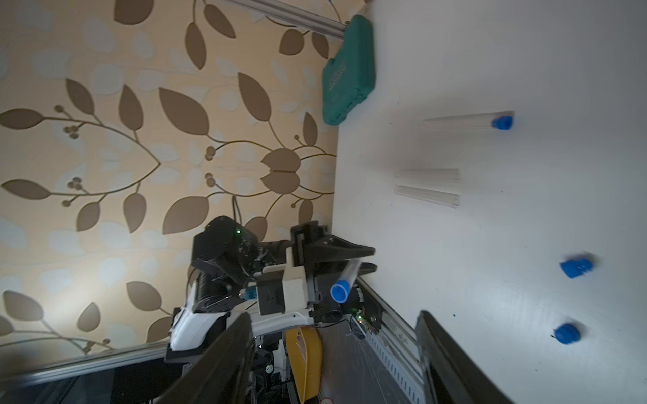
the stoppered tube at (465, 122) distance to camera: 0.348 m
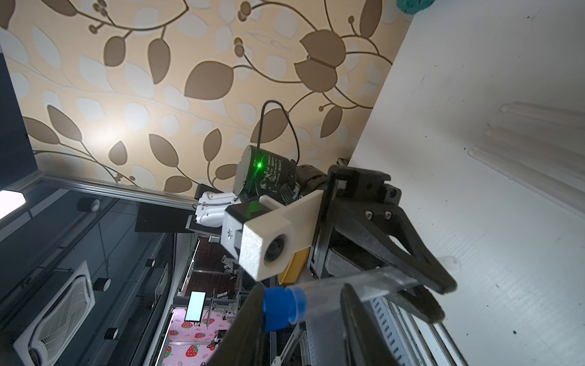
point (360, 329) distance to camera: 0.070 m
